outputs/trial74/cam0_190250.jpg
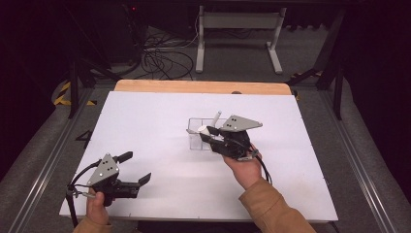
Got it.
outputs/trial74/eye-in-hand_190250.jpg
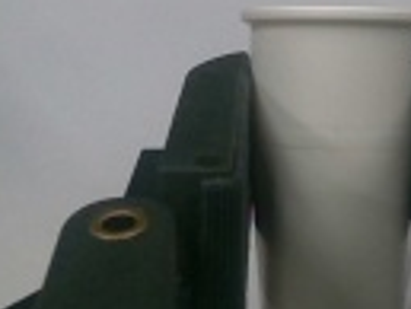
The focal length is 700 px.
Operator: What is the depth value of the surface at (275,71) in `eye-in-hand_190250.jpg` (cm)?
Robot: 8.2cm
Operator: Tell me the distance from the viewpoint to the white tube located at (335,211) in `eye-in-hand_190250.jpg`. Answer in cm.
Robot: 8.2cm
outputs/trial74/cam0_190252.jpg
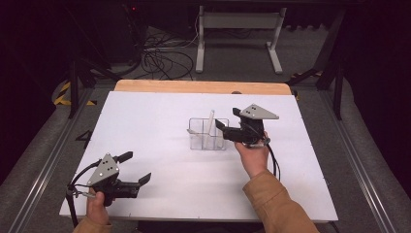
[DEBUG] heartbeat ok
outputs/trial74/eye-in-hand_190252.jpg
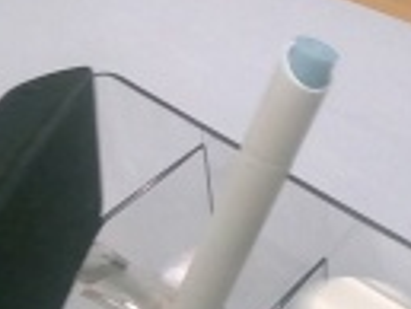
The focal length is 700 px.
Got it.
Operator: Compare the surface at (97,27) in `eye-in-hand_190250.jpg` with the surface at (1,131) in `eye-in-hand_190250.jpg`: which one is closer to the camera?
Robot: the surface at (1,131) in `eye-in-hand_190250.jpg`
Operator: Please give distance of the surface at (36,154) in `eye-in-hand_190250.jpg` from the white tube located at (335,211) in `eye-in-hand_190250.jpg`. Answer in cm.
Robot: 25.7cm
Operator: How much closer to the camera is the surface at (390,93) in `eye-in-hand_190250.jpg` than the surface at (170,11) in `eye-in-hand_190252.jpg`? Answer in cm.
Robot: 34.5cm
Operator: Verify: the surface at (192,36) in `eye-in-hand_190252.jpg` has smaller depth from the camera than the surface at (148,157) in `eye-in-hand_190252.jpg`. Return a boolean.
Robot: false
